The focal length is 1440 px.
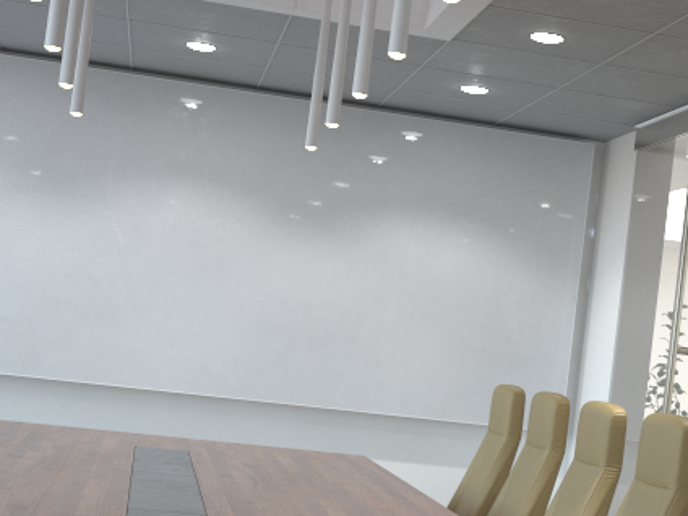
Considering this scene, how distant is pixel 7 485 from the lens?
16.7 feet

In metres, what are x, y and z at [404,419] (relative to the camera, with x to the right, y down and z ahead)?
(0.51, 1.36, 12.04)

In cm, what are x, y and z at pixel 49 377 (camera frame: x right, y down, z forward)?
(-230, 94, 1148)

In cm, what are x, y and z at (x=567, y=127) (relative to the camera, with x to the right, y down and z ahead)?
(184, -108, 1185)

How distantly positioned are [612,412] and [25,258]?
269 inches

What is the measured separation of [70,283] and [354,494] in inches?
234

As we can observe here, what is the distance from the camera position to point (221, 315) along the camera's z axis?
38.3 feet

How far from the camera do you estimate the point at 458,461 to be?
12081 mm

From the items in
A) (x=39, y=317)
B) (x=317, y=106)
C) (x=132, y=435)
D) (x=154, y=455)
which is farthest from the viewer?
(x=39, y=317)

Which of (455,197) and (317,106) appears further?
(455,197)

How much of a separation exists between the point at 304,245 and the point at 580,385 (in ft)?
8.65

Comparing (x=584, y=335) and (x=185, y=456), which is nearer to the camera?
(x=185, y=456)

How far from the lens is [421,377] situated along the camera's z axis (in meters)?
11.9

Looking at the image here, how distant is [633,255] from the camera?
11.1 meters

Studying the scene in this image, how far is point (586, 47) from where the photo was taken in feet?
29.1

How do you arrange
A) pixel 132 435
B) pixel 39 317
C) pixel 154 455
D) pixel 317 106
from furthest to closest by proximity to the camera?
pixel 39 317, pixel 317 106, pixel 132 435, pixel 154 455

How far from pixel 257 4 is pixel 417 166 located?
133 inches

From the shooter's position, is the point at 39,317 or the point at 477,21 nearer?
the point at 477,21

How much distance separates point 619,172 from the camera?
11848mm

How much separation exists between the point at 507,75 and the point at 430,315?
2580 mm

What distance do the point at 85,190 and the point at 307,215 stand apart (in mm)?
1753

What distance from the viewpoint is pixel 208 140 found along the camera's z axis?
1172cm

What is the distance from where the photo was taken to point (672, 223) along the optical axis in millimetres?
10319
